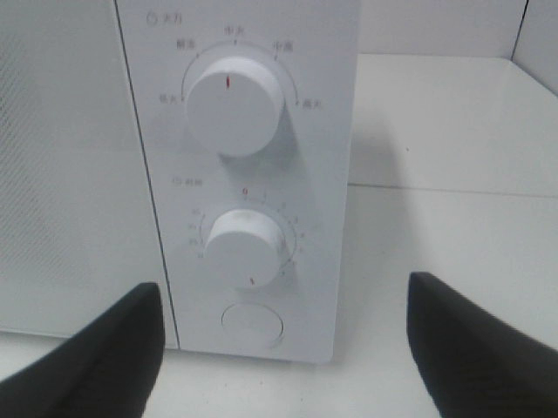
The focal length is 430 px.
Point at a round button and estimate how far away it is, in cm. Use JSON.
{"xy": [253, 322], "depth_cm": 24.5}
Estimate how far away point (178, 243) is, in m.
0.220
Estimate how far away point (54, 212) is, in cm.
21.9
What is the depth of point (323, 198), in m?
0.198
